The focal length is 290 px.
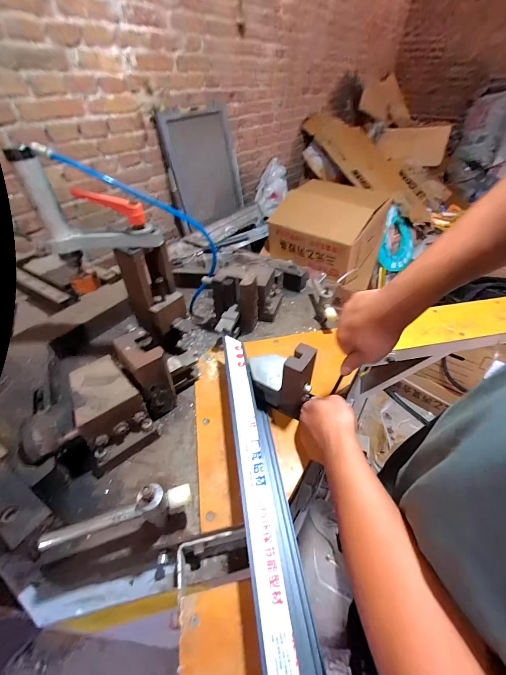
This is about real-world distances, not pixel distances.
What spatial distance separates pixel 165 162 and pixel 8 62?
0.693 metres

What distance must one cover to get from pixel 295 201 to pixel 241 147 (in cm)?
99.0

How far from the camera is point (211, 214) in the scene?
193.8 centimetres

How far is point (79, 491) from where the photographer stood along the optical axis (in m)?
0.404

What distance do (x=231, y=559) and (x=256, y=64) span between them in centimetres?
274.4

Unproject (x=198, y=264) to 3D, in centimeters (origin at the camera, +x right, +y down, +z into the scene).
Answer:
(-14.2, -19.1, 78.3)

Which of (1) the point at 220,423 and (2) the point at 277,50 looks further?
(2) the point at 277,50

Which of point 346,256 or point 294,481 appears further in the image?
point 346,256

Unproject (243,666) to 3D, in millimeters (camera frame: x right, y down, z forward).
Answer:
(-9, 319, 274)

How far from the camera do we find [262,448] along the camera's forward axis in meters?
0.377

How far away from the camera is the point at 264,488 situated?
0.339 m

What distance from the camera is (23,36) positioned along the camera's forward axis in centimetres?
106.6

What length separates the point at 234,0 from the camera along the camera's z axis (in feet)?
5.554

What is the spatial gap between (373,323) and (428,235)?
2.536 m

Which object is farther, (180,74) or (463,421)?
(180,74)

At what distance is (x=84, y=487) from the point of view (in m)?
0.407

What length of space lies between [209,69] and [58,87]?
3.026 feet

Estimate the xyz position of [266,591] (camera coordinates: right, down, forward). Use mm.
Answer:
(13, 239, 268)

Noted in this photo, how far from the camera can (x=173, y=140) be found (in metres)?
1.647

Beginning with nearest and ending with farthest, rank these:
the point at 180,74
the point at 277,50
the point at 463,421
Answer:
the point at 463,421 < the point at 180,74 < the point at 277,50

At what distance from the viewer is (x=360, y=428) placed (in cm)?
149.6

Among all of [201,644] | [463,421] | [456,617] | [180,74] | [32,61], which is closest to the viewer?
[456,617]

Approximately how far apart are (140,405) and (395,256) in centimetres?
229.1
